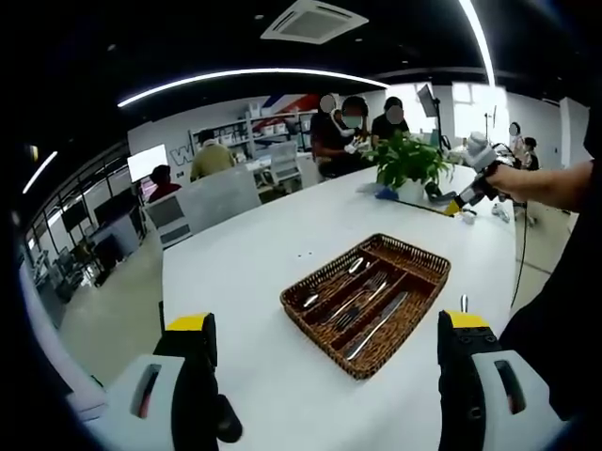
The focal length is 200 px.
depth order the knife at (379,325) vs the wicker tray at (414,252) - farther ... wicker tray
depth order the spot at pixel (252,193) vs the spot at pixel (297,276) - farther ... spot at pixel (252,193)
the spot at pixel (420,117) camera range (millimeters) ... 4058
